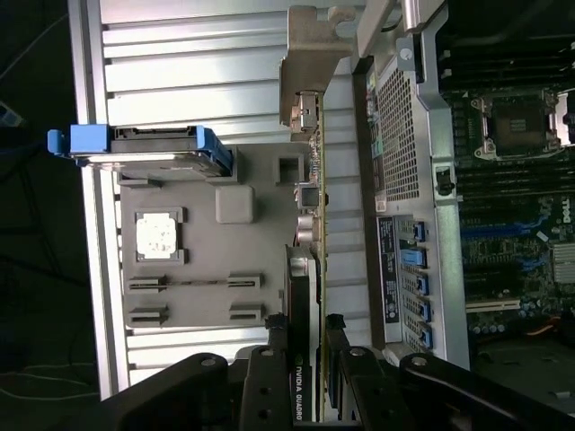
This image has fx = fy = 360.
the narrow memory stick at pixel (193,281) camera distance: 40.7 centimeters.
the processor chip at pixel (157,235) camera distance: 39.3 centimeters.
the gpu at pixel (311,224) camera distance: 15.7 centimeters.
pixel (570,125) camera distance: 39.7 centimeters.
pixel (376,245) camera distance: 39.7 centimeters.
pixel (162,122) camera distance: 41.4 centimeters.
